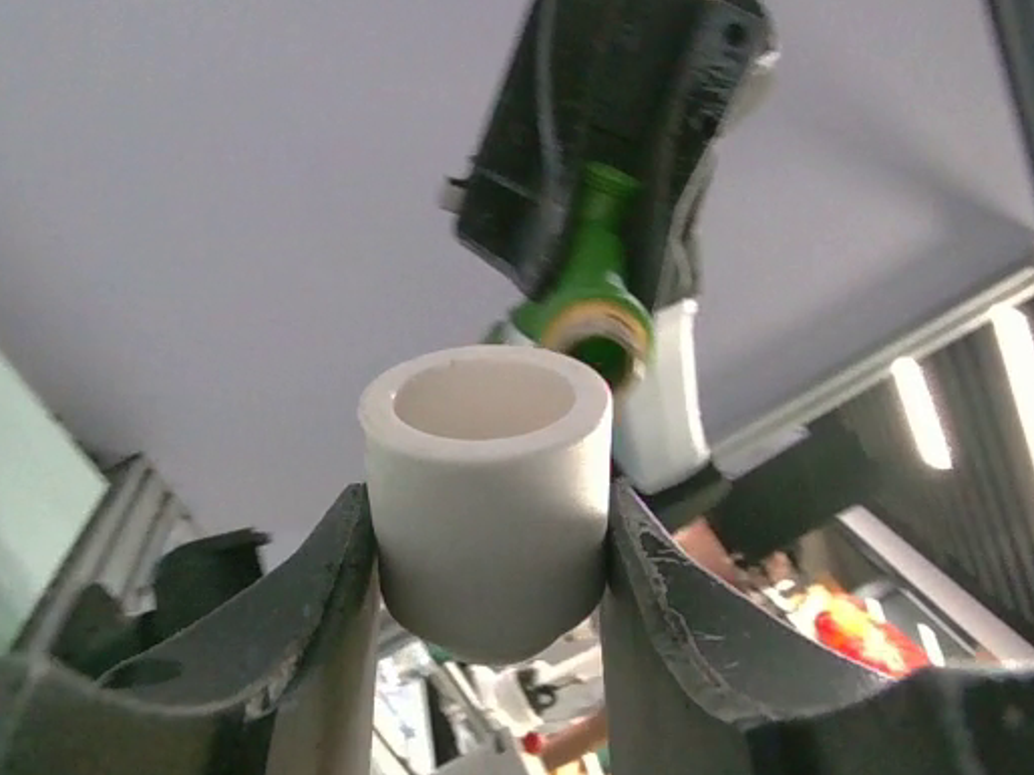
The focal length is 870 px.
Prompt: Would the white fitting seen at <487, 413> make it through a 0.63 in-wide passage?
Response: no

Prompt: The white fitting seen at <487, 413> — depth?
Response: Maybe 12 cm.

